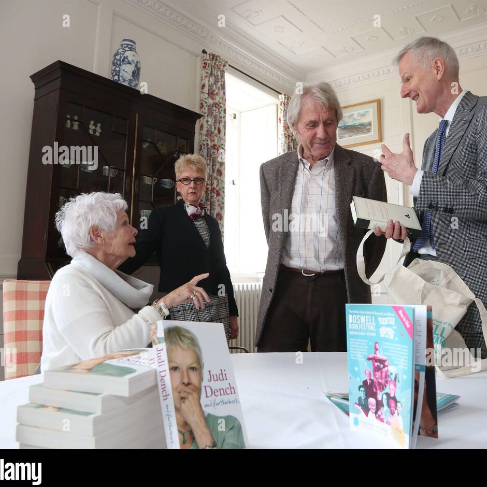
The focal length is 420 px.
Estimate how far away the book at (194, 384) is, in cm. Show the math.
Endpoints: (188, 322), (207, 449)
Physical span ≈ 17.2 cm
Span in the image = √((207 − 188)² + (449 − 322)²) = 128 px
Distance = focal length × physical span ÷ span in the image = 420 × 17.2 ÷ 128 = 56.4 cm
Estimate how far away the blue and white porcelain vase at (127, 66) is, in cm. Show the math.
Endpoints: (129, 38), (125, 85)
Physical span ≈ 34.4 cm
Span in the image = √((129 − 125)² + (85 − 38)²) = 47 px
Distance = focal length × physical span ÷ span in the image = 420 × 34.4 ÷ 47 = 307.4 cm
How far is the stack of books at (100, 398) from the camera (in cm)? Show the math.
Endpoints: (16, 409), (161, 409)
Physical span ≈ 18.9 cm
Span in the image = 161 − 16 = 145 px
Distance = focal length × physical span ÷ span in the image = 420 × 18.9 ÷ 145 = 54.7 cm
